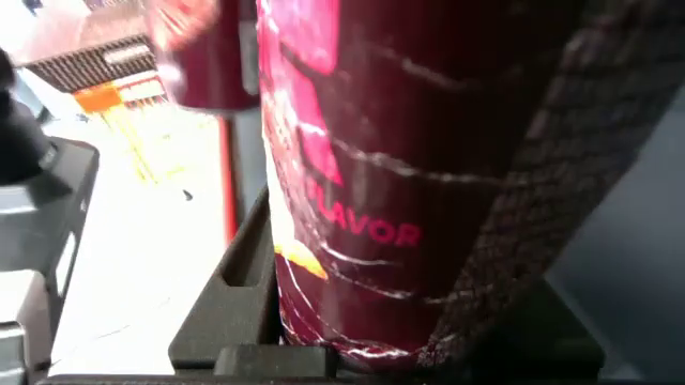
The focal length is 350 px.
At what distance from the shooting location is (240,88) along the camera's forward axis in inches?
7.26

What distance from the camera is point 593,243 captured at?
19.5 cm

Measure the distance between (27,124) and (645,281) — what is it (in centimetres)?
55.1

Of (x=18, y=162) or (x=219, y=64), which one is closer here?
(x=219, y=64)

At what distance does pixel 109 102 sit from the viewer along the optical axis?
0.677 metres

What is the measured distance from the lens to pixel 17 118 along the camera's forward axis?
0.368 meters

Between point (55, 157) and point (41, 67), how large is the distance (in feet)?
1.058

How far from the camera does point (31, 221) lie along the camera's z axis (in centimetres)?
36.7

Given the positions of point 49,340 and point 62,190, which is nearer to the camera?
point 49,340

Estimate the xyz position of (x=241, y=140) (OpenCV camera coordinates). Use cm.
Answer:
(-7.8, -3.9, 28.1)

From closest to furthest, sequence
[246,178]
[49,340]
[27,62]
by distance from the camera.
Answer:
[246,178] < [49,340] < [27,62]

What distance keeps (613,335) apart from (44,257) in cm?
45.2

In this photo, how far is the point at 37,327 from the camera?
12.16 inches

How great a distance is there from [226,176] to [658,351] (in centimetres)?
25.8

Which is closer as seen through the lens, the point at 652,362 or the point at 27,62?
the point at 652,362

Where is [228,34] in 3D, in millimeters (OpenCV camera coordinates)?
(-53, -75, 170)

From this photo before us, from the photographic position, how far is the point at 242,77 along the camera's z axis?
0.182m

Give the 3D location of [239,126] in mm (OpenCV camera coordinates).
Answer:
(-84, -53, 294)

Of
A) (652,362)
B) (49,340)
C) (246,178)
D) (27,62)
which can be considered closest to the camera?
(652,362)

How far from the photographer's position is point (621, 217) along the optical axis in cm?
20.7

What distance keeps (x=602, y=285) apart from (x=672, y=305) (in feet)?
0.097

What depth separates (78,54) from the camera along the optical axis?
0.622 metres
